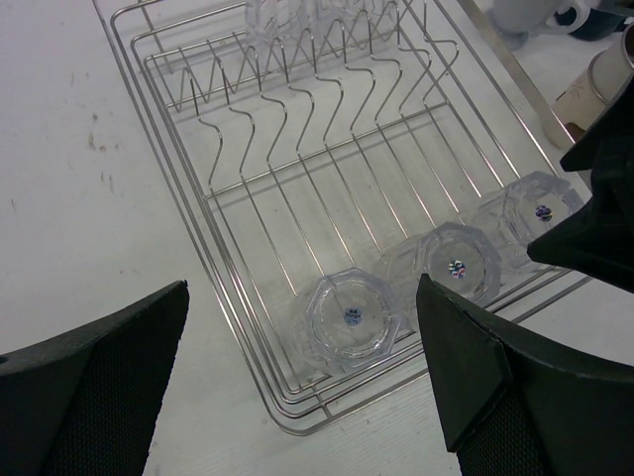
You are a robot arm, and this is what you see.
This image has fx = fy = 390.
In this picture, how far from the camera is the spot at pixel (532, 215)? Tell me briefly. -> About 0.289 meters.
Report the point-to-point distance between the spot at pixel (588, 103) and the spot at pixel (516, 401). Tell me briefly. -> About 0.408 meters, straight-line.
depth of the spot at pixel (450, 188)
Answer in a sentence. -> It's 0.413 meters away.
Let me know the depth of the spot at pixel (516, 401). Tell me briefly. -> Estimated at 0.080 meters.
What distance is there between the spot at pixel (347, 346) and the spot at pixel (450, 188)? Tell me briefly. -> About 0.237 meters apart.
Depth to the spot at pixel (155, 319), please. Tell me briefly. -> Roughly 0.118 meters from the viewpoint.
What's the camera depth reading for the spot at pixel (347, 346)? Answer in a sentence. -> The spot at pixel (347, 346) sits about 0.252 meters away.
